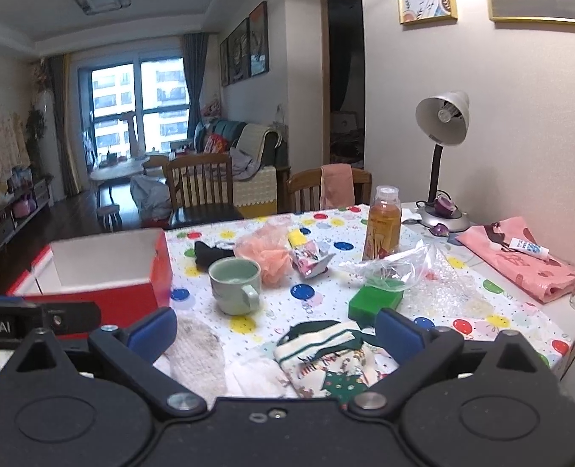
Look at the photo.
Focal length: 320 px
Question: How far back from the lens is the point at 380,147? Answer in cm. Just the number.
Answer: 135.0

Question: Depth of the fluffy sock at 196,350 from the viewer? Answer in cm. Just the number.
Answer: 37.2

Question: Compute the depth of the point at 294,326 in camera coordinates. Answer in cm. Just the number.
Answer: 45.7

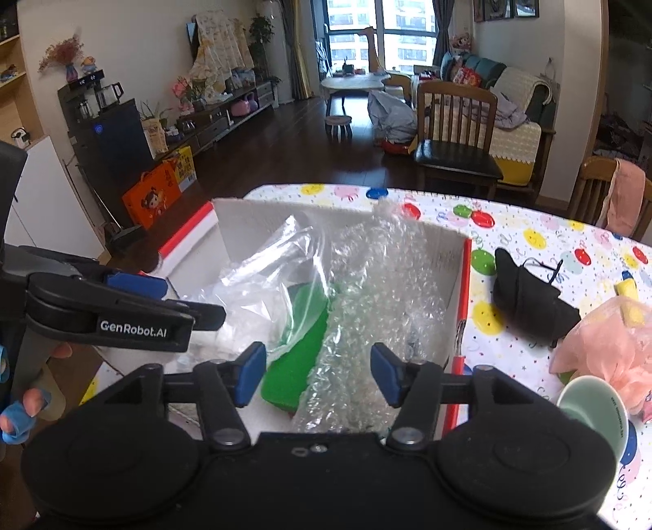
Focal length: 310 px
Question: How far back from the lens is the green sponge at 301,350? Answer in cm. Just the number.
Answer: 22.7

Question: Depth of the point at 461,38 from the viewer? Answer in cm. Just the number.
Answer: 277.3

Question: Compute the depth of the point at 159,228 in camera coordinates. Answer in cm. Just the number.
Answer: 184.6

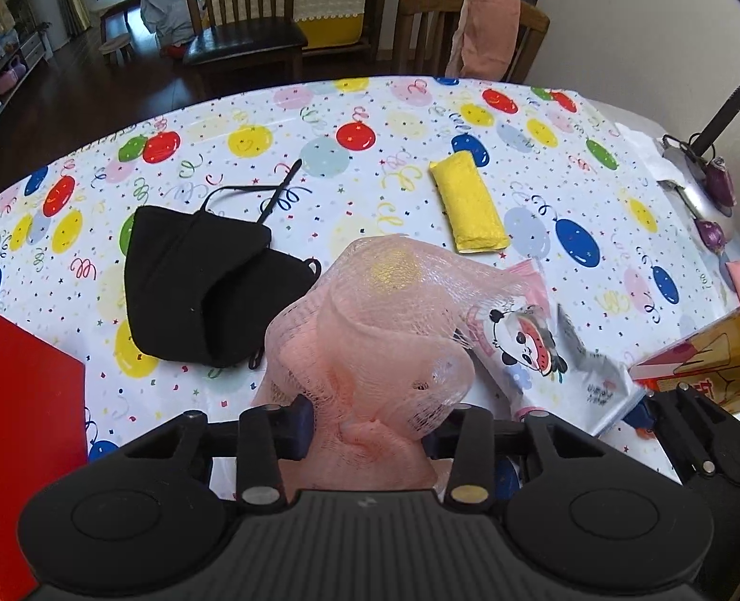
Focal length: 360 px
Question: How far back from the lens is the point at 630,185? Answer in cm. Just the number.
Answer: 32.3

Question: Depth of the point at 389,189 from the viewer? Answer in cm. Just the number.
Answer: 26.8

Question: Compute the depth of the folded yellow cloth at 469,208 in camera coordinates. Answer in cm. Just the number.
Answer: 24.4

